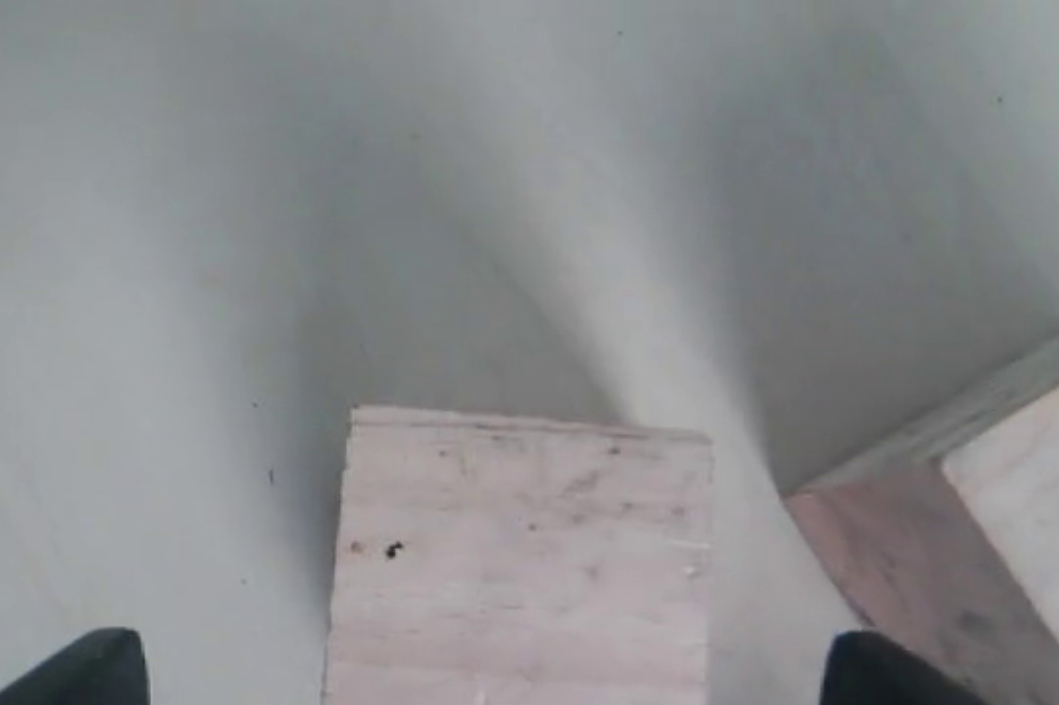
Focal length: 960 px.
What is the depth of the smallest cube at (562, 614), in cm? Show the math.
Actual size ≈ 6.0 cm
Edge pixels: (333, 596), (708, 626)
Size in the image = √((708 - 333)² + (626 - 596)²) = 376 px
Depth = focal length · actual size / size in the image = 960 · 6.0 / 376 = 15.3 cm
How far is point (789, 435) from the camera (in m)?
0.218
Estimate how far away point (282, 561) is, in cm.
21.7
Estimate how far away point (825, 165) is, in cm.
22.7
